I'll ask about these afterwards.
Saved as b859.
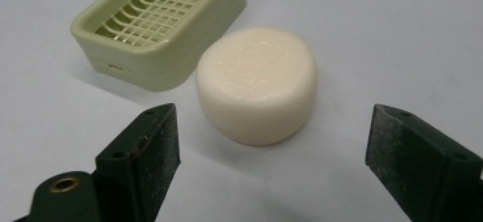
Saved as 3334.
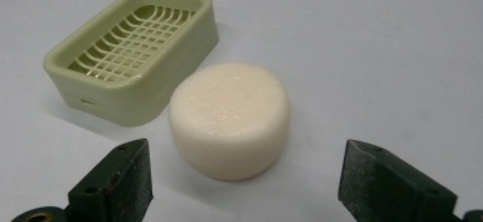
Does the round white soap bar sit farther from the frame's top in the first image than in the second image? no
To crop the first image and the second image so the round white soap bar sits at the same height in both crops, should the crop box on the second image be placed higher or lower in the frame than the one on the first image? lower
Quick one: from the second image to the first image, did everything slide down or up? up
